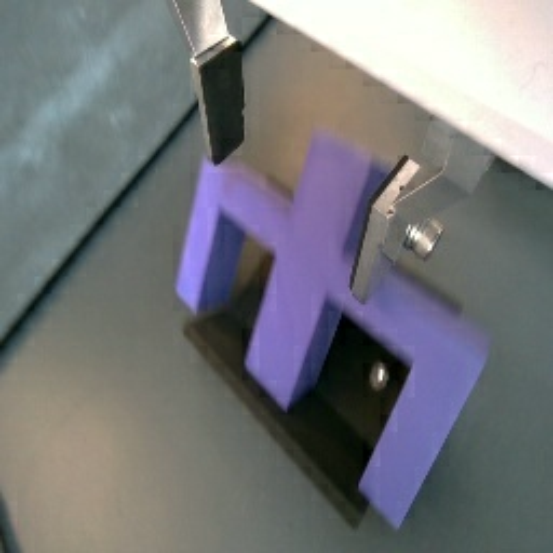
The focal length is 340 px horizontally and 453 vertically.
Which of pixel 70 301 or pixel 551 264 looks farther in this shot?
pixel 70 301

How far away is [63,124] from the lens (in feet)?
0.925

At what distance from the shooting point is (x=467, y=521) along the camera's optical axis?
164 millimetres

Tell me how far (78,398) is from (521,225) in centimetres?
31.2

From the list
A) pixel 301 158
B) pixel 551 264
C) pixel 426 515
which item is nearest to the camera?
pixel 426 515

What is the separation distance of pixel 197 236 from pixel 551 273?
0.690 ft

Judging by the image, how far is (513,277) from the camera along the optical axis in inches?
7.92

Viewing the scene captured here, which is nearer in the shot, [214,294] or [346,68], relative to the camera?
[214,294]

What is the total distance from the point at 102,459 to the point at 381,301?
0.193 metres

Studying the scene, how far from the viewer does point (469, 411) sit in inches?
7.11

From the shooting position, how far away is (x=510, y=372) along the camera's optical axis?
0.183 metres

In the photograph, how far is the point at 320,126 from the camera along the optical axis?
0.283 m

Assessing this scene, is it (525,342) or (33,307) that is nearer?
(525,342)

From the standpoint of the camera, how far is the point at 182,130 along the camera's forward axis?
0.321 meters

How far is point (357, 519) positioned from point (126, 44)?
0.328 meters

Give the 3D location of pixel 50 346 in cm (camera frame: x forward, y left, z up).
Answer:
(26.3, 17.3, -4.2)

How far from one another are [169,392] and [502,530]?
0.193m

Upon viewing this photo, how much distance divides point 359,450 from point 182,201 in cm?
20.2

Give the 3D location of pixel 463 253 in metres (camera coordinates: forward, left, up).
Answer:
(0.214, -0.123, 0.011)

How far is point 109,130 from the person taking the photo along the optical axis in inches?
11.56

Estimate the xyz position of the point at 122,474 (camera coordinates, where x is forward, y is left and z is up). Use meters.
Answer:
(0.212, 0.094, -0.095)

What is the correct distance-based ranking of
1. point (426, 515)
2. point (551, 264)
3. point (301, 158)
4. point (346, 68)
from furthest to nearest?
point (346, 68)
point (301, 158)
point (551, 264)
point (426, 515)

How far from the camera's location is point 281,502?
0.186 meters
